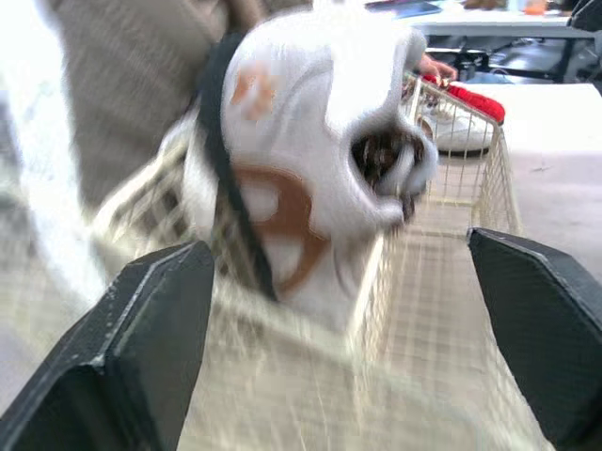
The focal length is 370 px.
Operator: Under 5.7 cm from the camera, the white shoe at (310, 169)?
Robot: No
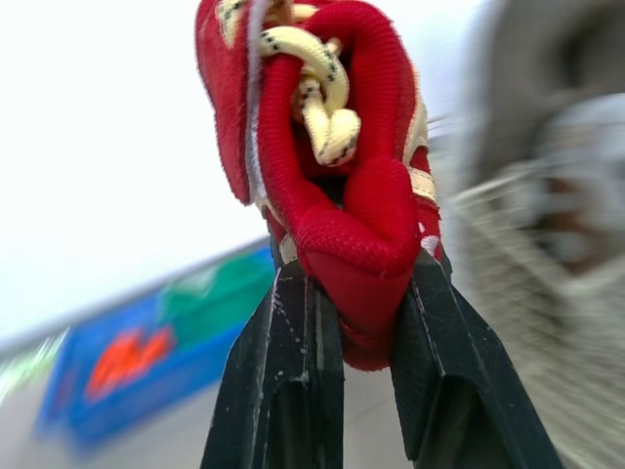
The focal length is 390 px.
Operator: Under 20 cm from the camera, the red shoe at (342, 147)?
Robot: Yes
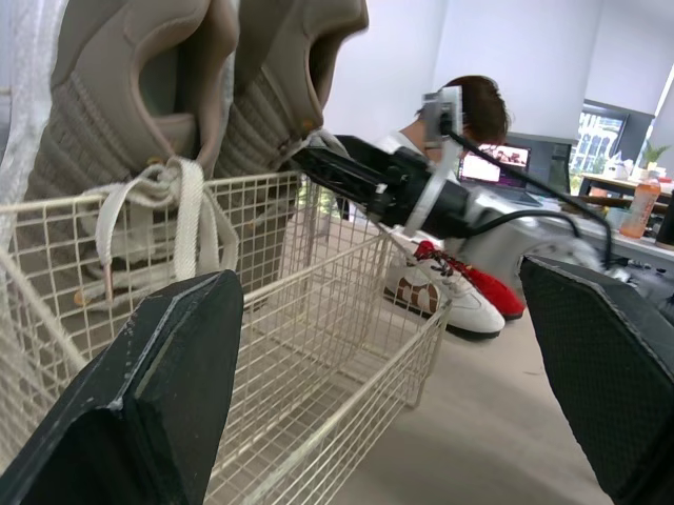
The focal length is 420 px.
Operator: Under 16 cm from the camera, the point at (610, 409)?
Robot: Yes
